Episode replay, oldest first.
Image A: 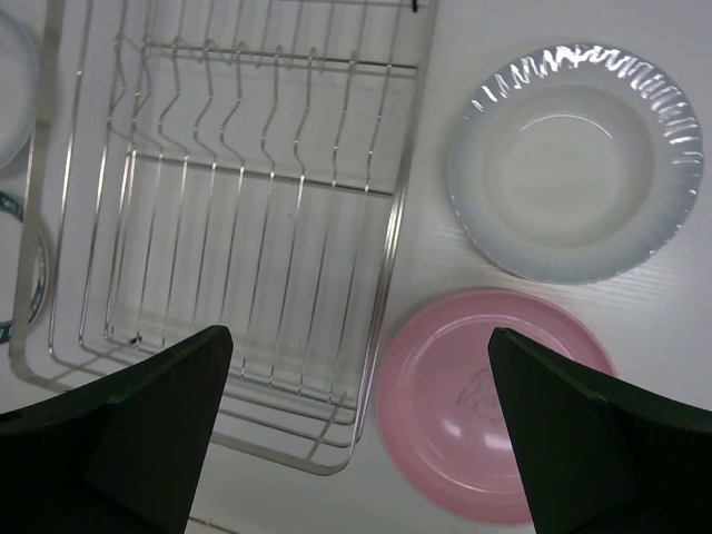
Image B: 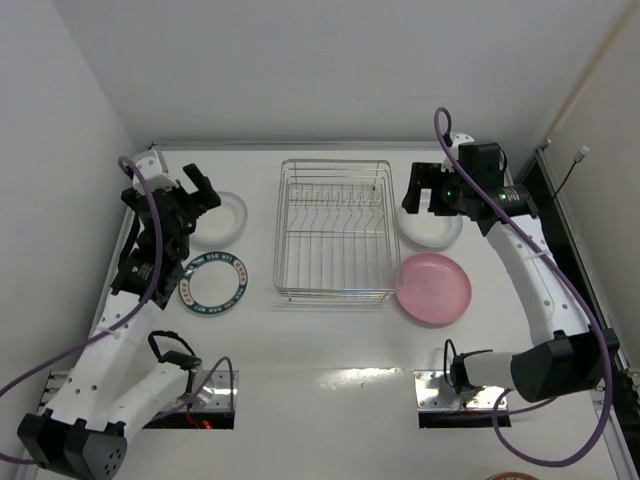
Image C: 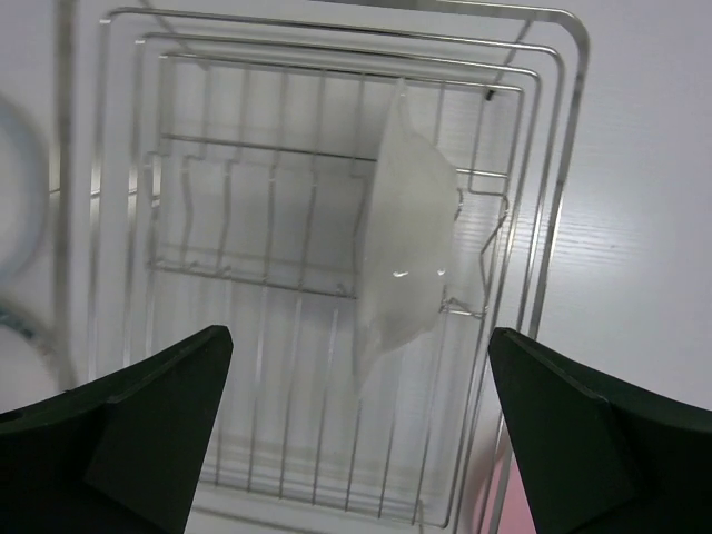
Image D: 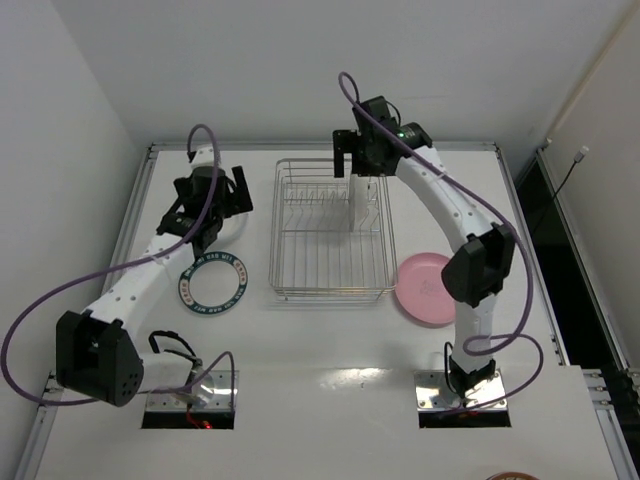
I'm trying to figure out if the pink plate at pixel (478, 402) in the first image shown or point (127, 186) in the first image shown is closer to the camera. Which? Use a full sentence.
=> Between point (127, 186) in the first image shown and the pink plate at pixel (478, 402) in the first image shown, the nearer to the camera turns out to be the pink plate at pixel (478, 402) in the first image shown.
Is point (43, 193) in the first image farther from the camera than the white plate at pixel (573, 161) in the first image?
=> yes
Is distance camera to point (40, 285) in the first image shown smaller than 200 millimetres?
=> no
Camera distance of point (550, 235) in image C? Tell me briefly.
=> Point (550, 235) in image C sits 349 millimetres from the camera.
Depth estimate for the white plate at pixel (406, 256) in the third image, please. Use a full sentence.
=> The depth of the white plate at pixel (406, 256) in the third image is 204 millimetres.
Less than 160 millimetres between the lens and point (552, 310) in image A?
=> no
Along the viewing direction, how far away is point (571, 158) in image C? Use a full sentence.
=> Point (571, 158) in image C is at a depth of 341 millimetres.
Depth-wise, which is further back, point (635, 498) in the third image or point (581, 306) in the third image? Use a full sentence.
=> Comparing point (581, 306) in the third image and point (635, 498) in the third image, the more distant object is point (581, 306) in the third image.
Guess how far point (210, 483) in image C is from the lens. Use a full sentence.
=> Along the camera's viewing axis, point (210, 483) in image C is 415 millimetres out.
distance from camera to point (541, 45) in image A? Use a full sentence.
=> The camera sees point (541, 45) in image A at a depth of 370 millimetres.
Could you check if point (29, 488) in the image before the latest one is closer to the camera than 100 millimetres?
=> yes
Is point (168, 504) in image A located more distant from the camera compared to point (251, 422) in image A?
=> no
